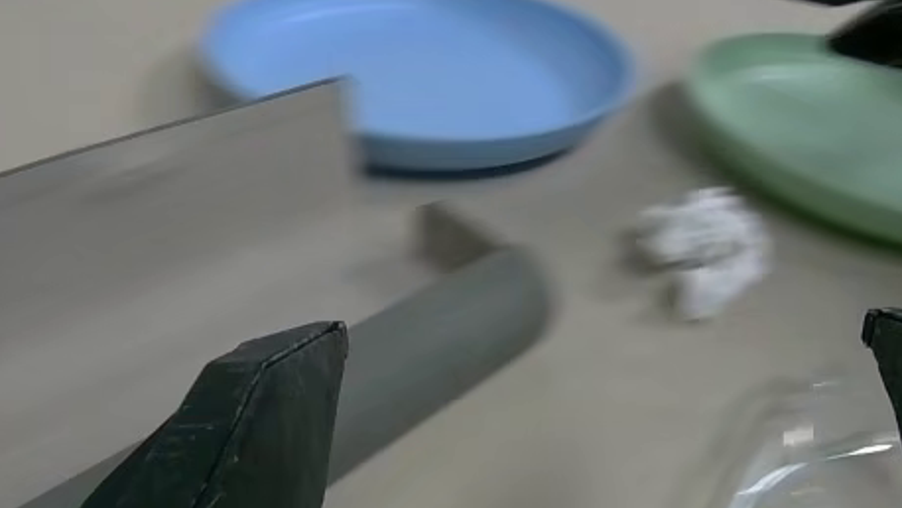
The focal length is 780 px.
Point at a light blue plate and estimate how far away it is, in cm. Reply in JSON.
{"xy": [524, 69], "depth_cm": 38.9}
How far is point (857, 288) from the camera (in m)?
0.280
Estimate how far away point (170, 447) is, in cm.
6.7
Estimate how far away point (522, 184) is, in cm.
30.4
